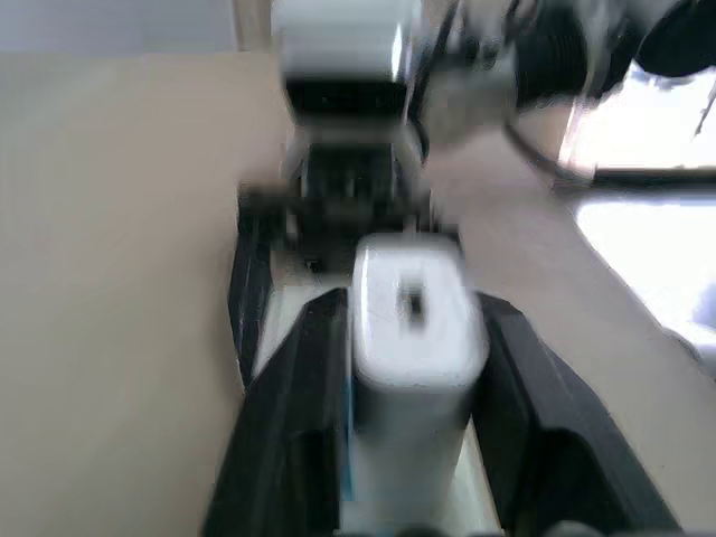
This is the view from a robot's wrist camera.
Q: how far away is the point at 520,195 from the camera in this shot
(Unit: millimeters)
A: 300 millimeters
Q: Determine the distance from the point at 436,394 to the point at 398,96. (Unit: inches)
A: 4.5 inches
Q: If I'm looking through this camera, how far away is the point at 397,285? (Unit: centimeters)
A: 8.7 centimeters
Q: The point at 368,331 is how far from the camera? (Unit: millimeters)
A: 78 millimeters
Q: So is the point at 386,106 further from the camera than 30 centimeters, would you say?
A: no
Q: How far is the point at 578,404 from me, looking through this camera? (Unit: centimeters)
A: 6.2 centimeters
